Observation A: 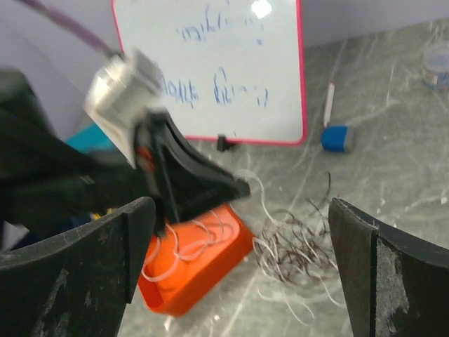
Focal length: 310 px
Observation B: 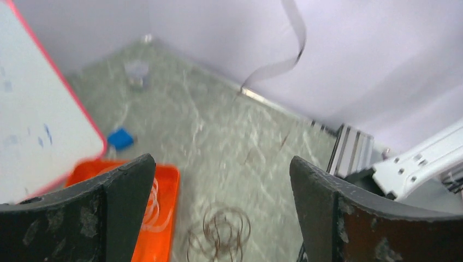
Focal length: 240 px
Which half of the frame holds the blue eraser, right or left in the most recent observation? Left
